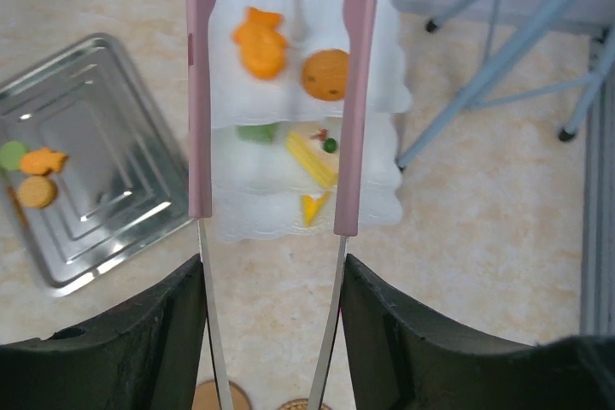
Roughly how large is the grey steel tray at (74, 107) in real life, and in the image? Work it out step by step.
Real size ≈ 26.7 cm
Edges: (3, 206), (163, 119)
Apparent size = √((163 - 3)² + (206 - 119)²) = 182 px
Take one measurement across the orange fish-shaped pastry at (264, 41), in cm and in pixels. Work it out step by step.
Real size ≈ 3.3 cm
Edges: (239, 47), (284, 37)
Apparent size = √((284 - 239)² + (47 - 37)²) = 46 px
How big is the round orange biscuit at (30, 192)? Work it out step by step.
Real size ≈ 5.7 cm
Edges: (17, 192), (55, 192)
Apparent size = 55 - 17 = 38 px
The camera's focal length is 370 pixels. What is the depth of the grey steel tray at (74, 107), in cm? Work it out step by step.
Distance from the camera = focal length · real size / apparent size = 370 · 26.7 / 182 = 54.3 cm
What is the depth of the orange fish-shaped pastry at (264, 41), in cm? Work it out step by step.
Distance from the camera = focal length · real size / apparent size = 370 · 3.3 / 46 = 26.5 cm
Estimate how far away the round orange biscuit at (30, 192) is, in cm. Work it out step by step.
Distance from the camera = focal length · real size / apparent size = 370 · 5.7 / 38 = 55.5 cm
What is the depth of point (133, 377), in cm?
6.8
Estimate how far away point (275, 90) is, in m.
0.27
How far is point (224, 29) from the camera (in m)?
0.28
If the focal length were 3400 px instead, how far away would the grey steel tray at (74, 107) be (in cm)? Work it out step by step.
Distance from the camera = focal length · real size / apparent size = 3400 · 26.7 / 182 = 498.8 cm
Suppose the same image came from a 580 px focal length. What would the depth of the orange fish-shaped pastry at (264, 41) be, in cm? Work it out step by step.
Distance from the camera = focal length · real size / apparent size = 580 · 3.3 / 46 = 41.6 cm
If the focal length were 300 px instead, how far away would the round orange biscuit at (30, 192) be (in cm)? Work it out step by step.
Distance from the camera = focal length · real size / apparent size = 300 · 5.7 / 38 = 45.0 cm
